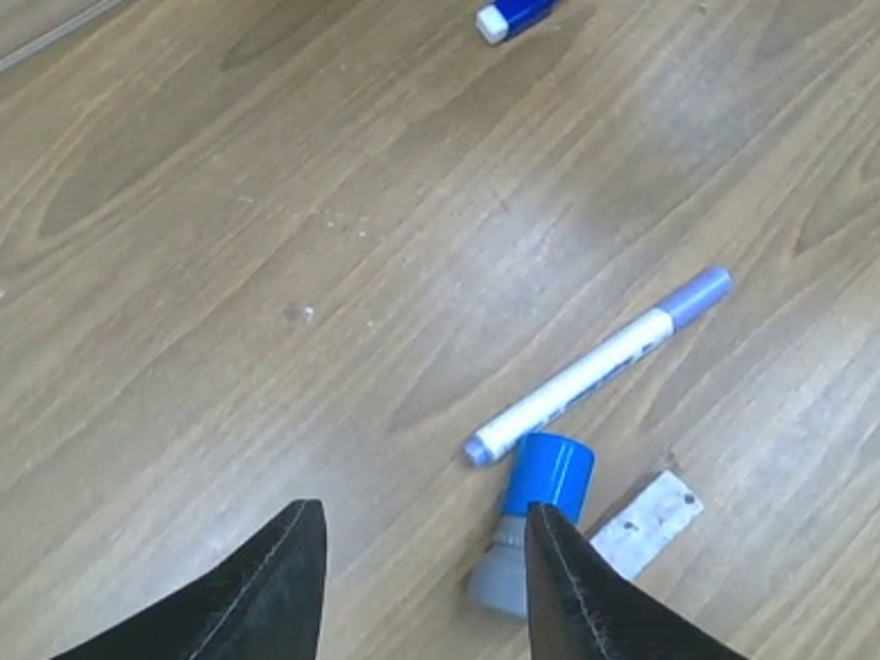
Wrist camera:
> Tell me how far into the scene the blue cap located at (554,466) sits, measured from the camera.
30.9 centimeters.
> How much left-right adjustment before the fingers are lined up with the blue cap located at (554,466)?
Right by 3.9 centimeters.
